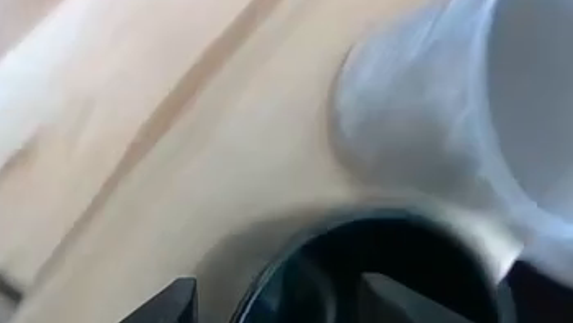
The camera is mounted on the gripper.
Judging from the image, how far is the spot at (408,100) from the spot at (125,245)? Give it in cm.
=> Approximately 12.2 cm.
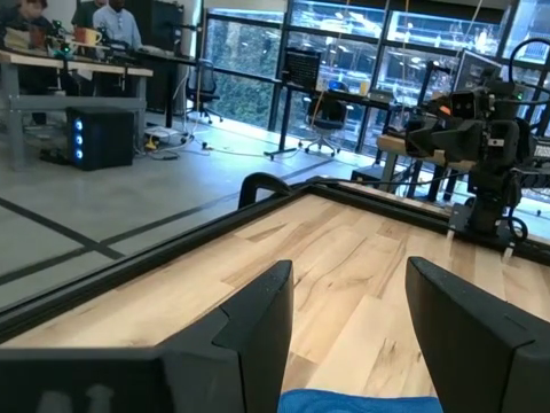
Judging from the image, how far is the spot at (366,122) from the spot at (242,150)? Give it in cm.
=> Approximately 172.3 cm.
